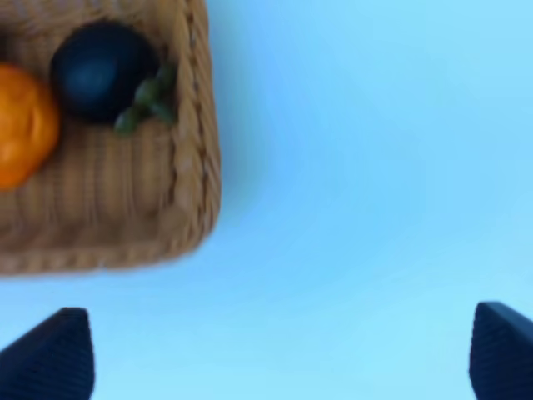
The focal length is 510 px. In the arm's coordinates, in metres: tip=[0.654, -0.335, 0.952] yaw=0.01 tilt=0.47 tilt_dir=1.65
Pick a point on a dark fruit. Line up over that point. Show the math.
Dark fruit: at (102, 72)
Spot straight below the gripper: (271, 270)
Error right in the picture ~ -0.096 m
Error up in the picture ~ 0.115 m
Picture right, in the arm's axes = (cos(yaw), sin(yaw)) = (cos(0.01), sin(0.01)) = (1.000, 0.010)
Picture up, in the arm's axes = (-sin(yaw), cos(yaw)) = (-0.010, 1.000)
Move = error right * picture right + error up * picture up = -0.096 * (1.000, 0.010) + 0.115 * (-0.010, 1.000) = (-0.097, 0.114) m
New position = tip + move = (0.654, -0.335) + (-0.097, 0.114) = (0.557, -0.221) m
Distance to move = sqrt((-0.097)**2 + 0.114**2) = 0.150 m
Lined up before moving (within 0.02 m)? 0.150 >= 0.02, so no
